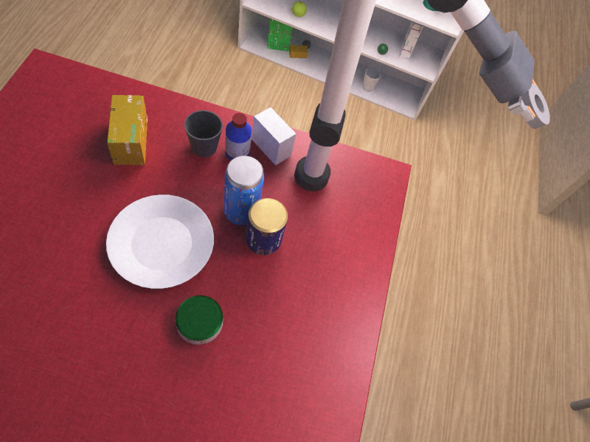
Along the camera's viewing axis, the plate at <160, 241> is 98 cm out.
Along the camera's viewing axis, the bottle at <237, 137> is 103 cm out.
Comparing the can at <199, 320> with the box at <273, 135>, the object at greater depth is the box.
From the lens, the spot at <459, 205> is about 199 cm away.
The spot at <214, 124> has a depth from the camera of 108 cm.
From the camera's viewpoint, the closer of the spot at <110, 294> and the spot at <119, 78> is the spot at <110, 294>.
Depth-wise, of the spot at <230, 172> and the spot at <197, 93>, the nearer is the spot at <230, 172>.
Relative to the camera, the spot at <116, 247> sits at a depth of 95 cm.
